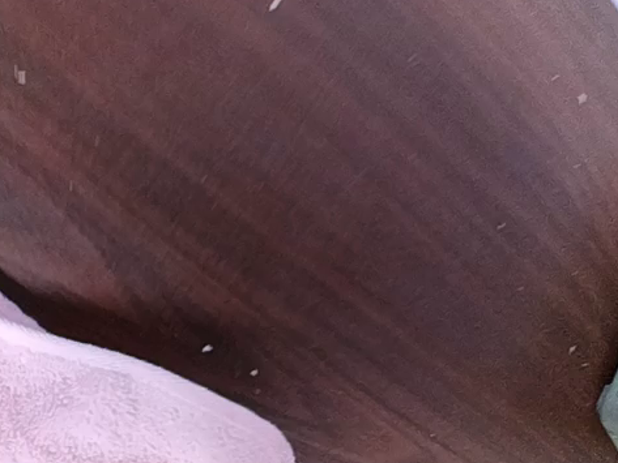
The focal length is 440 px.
In this photo, of point <141, 434> and point <322, 26>, the one closer to the camera is point <141, 434>.
In this photo, of point <137, 228> and the towel at <54, 423>, the one closer to the camera is the towel at <54, 423>.
In this photo, of point <579, 418> and point <141, 419>, the one closer to the camera is point <141, 419>.
In this photo, of point <175, 300> and point <486, 37>, the one closer to the camera is point <175, 300>.
distance from point <141, 434> to the towel at <54, 423> is roughly 3.1 cm
